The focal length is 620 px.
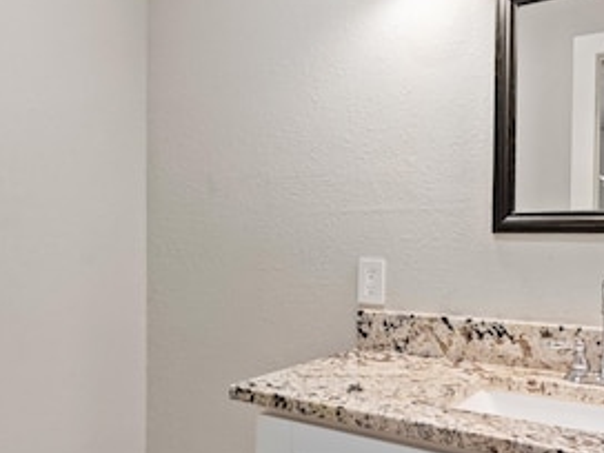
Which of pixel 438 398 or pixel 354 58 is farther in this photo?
pixel 354 58

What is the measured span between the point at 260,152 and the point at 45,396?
3.22 ft

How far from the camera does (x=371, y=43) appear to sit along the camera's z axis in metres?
1.67

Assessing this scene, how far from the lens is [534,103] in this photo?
1.45 m

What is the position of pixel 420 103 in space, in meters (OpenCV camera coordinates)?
(0.30, -0.31, 1.59)

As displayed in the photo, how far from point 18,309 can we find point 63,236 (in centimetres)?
26

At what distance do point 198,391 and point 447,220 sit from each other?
0.99 metres

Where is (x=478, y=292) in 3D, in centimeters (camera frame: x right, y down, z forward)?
(42, 16, 150)

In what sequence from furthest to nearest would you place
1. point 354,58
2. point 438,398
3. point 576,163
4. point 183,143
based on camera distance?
point 183,143 → point 354,58 → point 576,163 → point 438,398

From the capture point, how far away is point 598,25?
1.40 metres

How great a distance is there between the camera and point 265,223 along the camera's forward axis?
1.85 m

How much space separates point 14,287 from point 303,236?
84 cm

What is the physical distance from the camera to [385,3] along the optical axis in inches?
65.2

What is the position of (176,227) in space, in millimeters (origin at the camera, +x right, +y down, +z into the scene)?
(-427, 8, 2053)

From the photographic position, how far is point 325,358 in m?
1.65

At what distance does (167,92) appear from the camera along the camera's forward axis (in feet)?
6.86

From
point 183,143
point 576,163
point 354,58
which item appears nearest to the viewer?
point 576,163

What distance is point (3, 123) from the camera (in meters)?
1.70

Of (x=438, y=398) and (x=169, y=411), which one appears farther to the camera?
(x=169, y=411)

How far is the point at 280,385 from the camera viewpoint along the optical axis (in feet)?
3.90

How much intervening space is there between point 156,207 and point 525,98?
1.22 meters

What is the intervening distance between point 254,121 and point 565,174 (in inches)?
35.2

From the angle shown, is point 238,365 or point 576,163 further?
point 238,365
